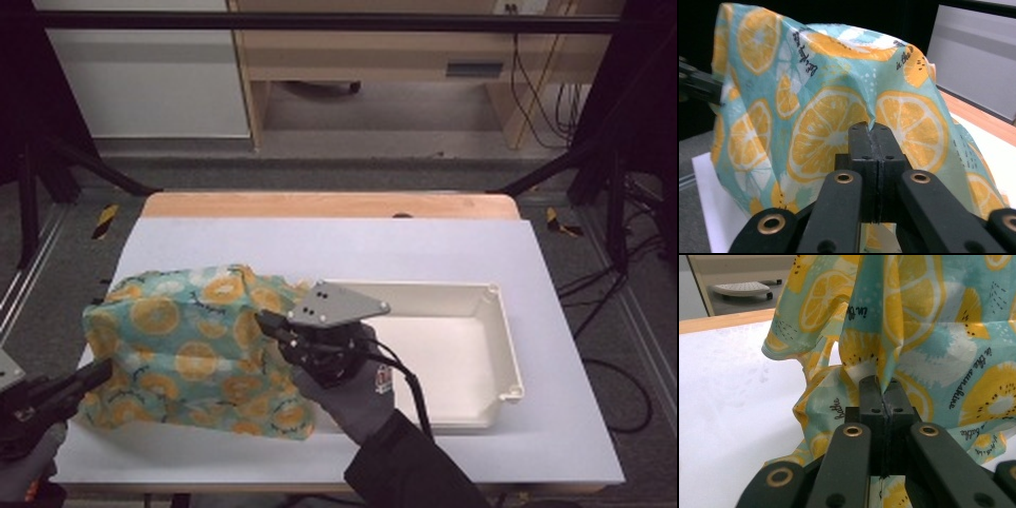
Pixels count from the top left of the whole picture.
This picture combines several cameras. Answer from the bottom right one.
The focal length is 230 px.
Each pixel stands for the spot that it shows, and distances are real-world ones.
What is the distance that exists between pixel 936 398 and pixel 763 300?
2.00m

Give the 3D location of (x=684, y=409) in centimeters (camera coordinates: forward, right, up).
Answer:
(30.4, -21.3, -3.7)

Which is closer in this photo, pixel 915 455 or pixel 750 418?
pixel 915 455

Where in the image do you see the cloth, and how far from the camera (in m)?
(925,344), 0.121 m

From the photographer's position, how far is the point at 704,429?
28.3cm

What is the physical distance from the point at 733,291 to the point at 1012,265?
1.97 metres

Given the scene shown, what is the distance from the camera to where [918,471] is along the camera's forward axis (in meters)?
0.07

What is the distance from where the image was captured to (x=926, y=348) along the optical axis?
12.2 centimetres

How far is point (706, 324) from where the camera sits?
0.49 m

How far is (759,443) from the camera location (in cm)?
27.5

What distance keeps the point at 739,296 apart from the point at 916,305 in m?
2.11

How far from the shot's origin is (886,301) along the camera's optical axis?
8.9 centimetres

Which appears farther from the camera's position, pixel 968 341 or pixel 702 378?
pixel 702 378

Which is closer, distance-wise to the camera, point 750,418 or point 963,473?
point 963,473

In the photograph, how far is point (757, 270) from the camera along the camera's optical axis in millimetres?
1360

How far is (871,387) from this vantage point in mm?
99

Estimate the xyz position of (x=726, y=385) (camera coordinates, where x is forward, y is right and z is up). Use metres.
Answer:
(0.342, -0.178, -0.005)

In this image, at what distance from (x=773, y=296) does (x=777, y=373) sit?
1.81 metres
